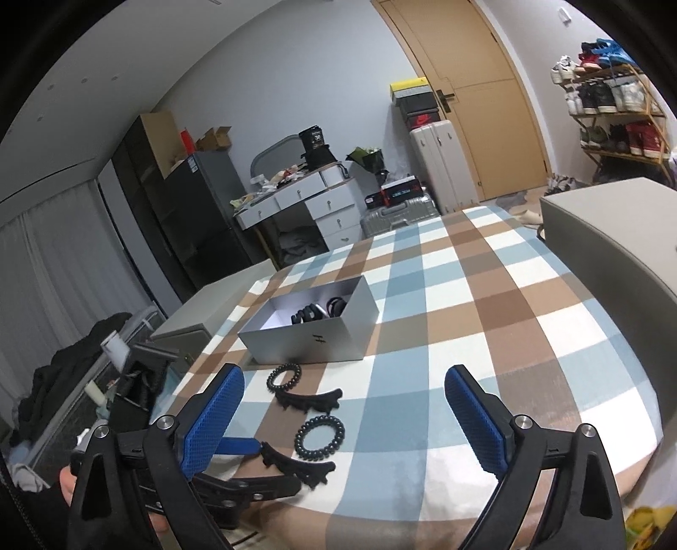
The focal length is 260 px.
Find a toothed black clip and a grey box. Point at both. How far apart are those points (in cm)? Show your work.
Toothed black clip: at (313, 474), depth ≈ 17.8 cm
Grey box: at (269, 335), depth ≈ 33.2 cm
Gap across the image ≈ 12.1 cm
Depth gap = 33.2 − 17.8 = 15.4 cm
Straight-line distance = √(gap across the image² + depth gap²) = √(12.1² + 15.4²) = 19.6 cm
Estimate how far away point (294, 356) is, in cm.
34.0
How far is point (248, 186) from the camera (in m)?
2.273
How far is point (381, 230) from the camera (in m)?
1.560
